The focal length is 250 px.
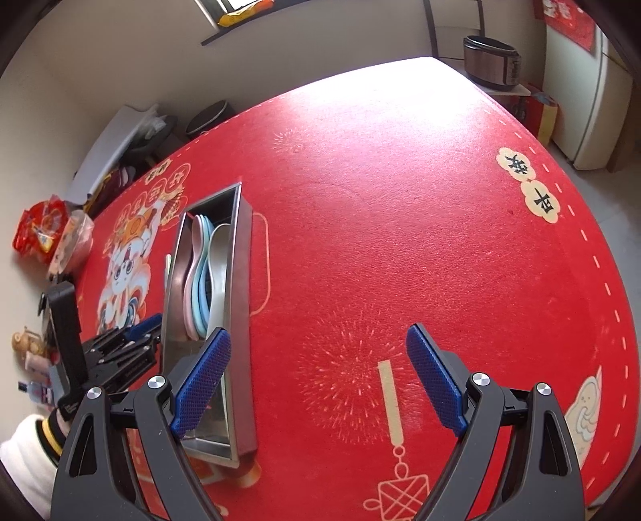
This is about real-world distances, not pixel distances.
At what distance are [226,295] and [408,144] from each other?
0.865 feet

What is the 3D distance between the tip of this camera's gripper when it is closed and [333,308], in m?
0.081

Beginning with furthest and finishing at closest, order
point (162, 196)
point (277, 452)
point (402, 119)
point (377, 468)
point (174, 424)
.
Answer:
point (162, 196) → point (402, 119) → point (277, 452) → point (377, 468) → point (174, 424)

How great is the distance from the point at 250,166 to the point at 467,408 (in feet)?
1.219

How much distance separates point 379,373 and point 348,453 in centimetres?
7.2

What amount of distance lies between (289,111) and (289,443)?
1.569 ft

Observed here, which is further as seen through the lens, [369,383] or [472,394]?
[369,383]

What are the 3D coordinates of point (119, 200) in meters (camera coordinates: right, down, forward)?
(-0.585, -0.195, 0.544)

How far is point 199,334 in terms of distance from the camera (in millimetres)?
232

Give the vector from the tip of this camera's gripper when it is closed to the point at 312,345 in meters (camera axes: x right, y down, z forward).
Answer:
(-0.004, 0.030, 0.072)

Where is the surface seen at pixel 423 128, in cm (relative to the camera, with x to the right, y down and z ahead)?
(13.9, -18.0, 26.5)

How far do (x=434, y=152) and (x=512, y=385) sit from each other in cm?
25.2

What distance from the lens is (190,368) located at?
8.3cm

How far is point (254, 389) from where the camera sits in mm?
200

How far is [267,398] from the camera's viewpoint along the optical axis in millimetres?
192

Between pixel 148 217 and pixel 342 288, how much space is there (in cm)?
42.0

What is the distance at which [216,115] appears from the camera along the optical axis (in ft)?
2.850

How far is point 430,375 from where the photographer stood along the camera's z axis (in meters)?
0.085

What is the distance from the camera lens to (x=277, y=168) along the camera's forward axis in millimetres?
315

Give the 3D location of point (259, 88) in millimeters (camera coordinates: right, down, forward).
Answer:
(-277, -858, 950)

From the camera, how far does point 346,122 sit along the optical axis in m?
0.315

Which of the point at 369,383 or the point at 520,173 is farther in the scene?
the point at 520,173

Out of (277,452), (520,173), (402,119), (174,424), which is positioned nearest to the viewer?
(174,424)

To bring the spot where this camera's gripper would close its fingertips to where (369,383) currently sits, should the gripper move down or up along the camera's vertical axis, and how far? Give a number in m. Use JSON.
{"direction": "down", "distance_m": 0.054}

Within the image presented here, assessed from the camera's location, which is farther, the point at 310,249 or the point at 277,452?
the point at 310,249

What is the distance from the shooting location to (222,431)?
189mm

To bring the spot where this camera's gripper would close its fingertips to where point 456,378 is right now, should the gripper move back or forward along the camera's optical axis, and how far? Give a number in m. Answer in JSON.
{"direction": "back", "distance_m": 0.058}
